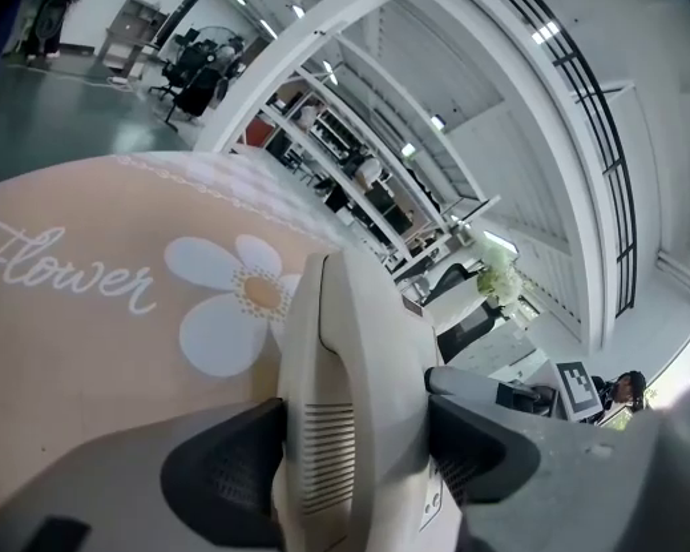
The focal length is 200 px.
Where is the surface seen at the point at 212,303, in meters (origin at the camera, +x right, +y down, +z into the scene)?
(-0.104, 0.020, 0.141)

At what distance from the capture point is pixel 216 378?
10.7 cm

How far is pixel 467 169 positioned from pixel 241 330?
1872 mm

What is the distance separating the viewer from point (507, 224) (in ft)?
9.701

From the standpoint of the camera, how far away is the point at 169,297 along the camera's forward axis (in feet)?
0.386

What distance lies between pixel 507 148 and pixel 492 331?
3086 mm

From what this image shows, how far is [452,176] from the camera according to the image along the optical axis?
174.0cm

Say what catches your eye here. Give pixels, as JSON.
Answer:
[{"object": "handset", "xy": [331, 355]}]

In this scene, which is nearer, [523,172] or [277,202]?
[277,202]

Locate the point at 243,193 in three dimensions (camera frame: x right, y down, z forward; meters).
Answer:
(-0.159, -0.131, 0.292)

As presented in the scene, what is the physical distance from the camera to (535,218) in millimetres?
2225

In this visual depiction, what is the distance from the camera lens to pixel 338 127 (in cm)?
545.1

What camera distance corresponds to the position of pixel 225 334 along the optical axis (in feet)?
0.438

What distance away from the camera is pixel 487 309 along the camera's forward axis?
3.272 feet

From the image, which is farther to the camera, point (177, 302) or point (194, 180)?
point (194, 180)

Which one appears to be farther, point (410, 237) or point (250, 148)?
point (410, 237)

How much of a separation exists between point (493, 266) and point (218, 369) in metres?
0.414
